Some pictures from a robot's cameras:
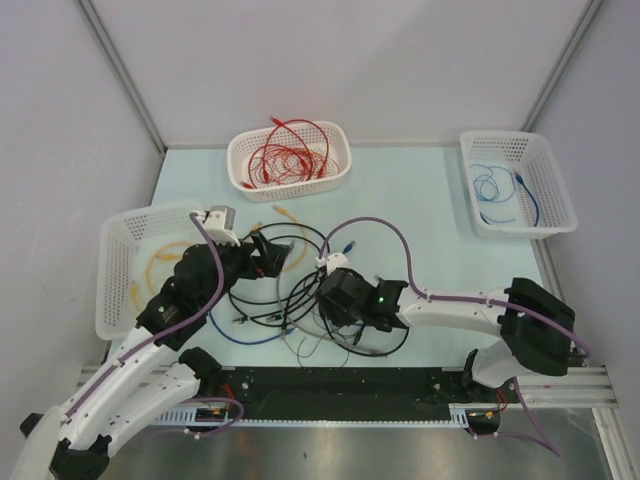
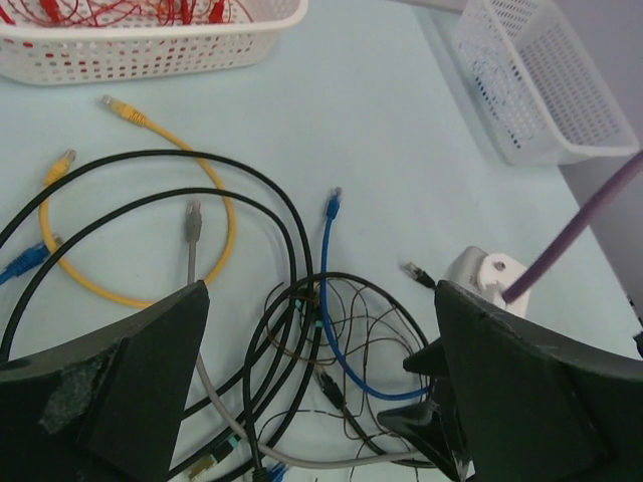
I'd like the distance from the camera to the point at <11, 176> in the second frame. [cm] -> about 32.7 centimetres
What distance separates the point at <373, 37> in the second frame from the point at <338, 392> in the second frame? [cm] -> about 53.5 centimetres
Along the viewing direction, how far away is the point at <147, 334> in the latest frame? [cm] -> about 9.8 centimetres
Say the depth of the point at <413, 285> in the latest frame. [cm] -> about 46.9 centimetres
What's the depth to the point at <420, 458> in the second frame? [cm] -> about 38.7 centimetres
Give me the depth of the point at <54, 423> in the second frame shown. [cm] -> about 6.5 centimetres
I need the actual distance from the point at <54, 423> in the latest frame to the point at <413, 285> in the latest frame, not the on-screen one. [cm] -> about 43.1 centimetres
